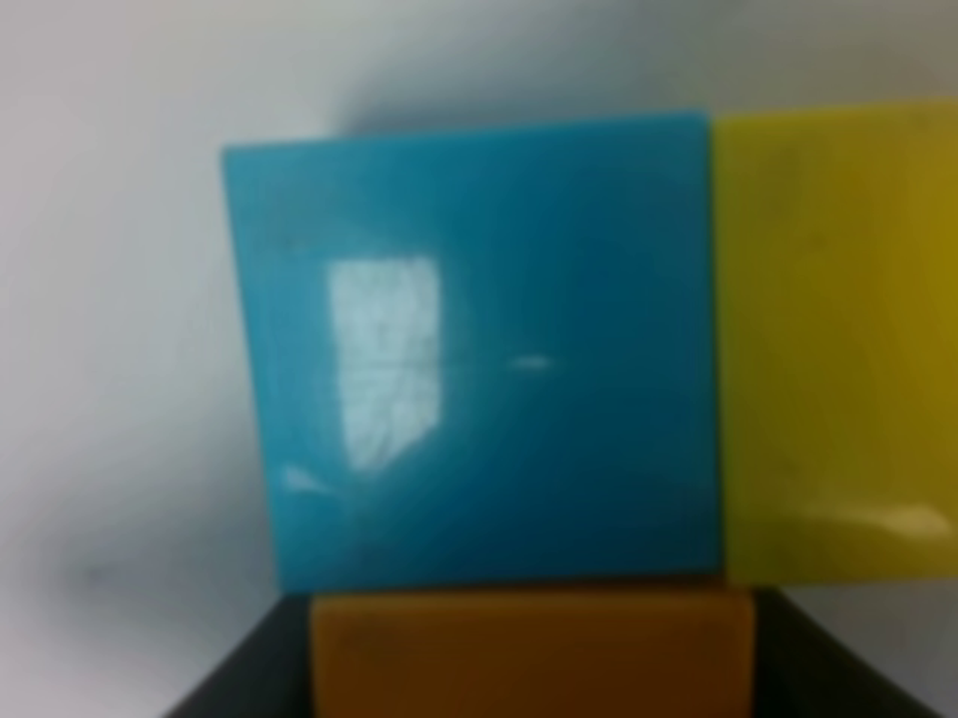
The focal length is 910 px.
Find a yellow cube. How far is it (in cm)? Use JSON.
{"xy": [838, 344], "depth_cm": 8.5}
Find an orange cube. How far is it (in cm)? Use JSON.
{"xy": [532, 651], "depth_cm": 8.9}
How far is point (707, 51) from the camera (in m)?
0.122
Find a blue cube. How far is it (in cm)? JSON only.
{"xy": [479, 353], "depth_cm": 8.5}
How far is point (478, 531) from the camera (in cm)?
8.8
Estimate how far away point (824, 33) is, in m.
0.120
